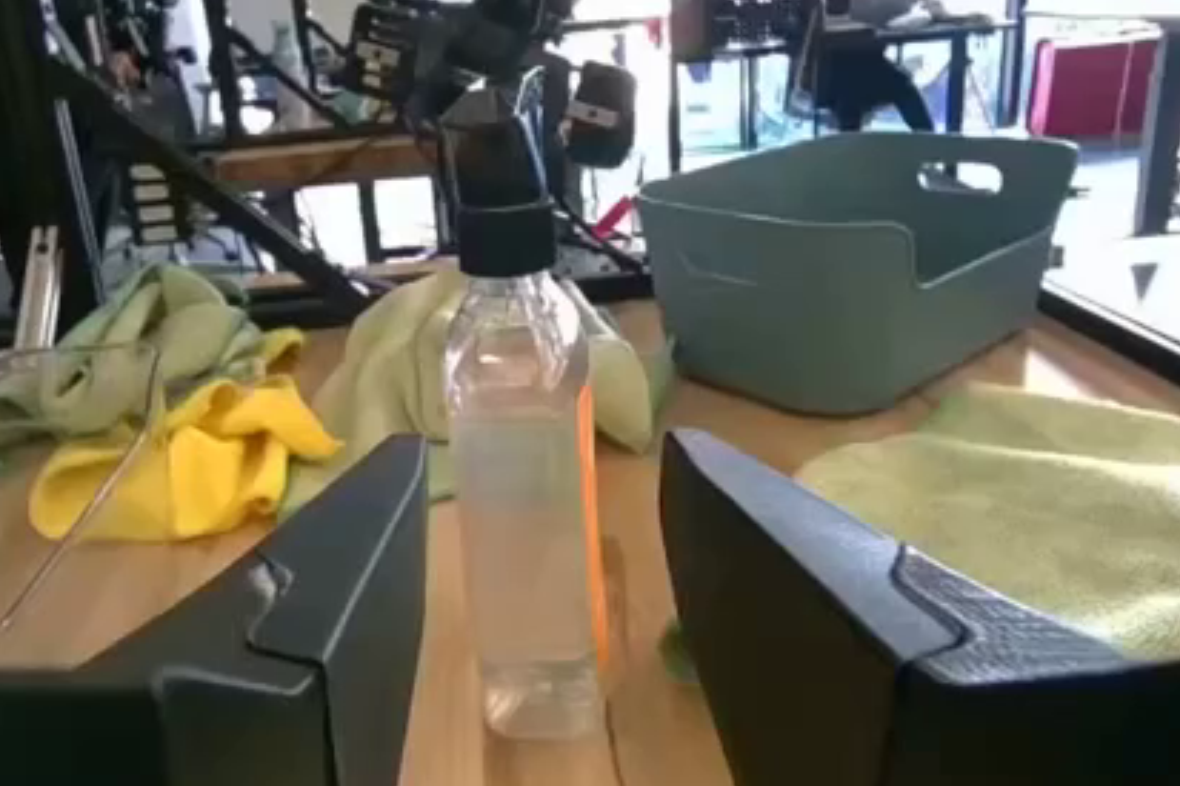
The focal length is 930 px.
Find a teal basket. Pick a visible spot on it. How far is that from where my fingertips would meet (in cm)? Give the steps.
Where the fingertips would meet: pixel (567, 485), depth: about 10.9 cm
Teal basket: pixel (855, 255), depth: about 49.0 cm
Ahead = object depth - fingertip depth = 49.0 - 10.9 = 38.1 cm
Right of the fingertips: about 19.0 cm
Down from the fingertips: about -5.6 cm
Distance = sqrt(ahead^2 + right^2 + down^2) = sqrt(38.1^2 + 19.0^2 + (-5.6)^2) = 42.9 cm
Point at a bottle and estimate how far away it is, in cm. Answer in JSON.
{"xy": [518, 487], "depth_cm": 28.6}
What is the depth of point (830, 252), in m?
0.492
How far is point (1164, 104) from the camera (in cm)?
305.6
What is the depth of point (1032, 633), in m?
0.062
